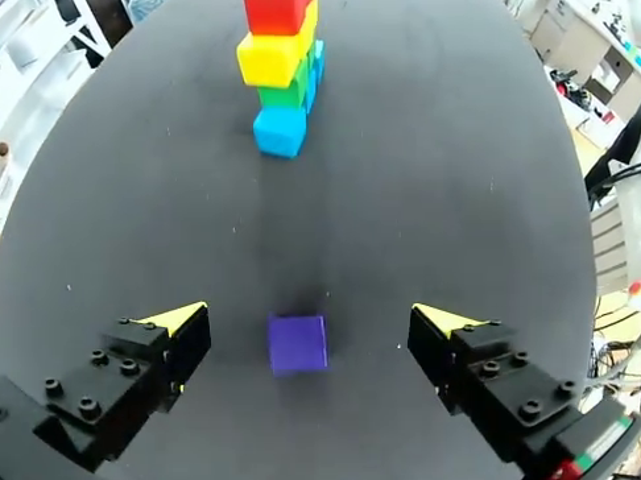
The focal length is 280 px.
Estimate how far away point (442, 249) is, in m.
0.18
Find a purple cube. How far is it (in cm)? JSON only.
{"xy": [297, 338], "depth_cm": 13.4}
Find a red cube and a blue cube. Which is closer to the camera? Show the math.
Red cube: at (276, 1), depth ≈ 12.3 cm
Blue cube: at (278, 127), depth ≈ 19.0 cm
Compare the depths: 12.3 < 19.0
Closer to the camera: red cube
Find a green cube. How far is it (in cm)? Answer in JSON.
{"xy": [288, 98], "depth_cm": 18.6}
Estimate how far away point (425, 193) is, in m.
0.20
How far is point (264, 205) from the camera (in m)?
0.20
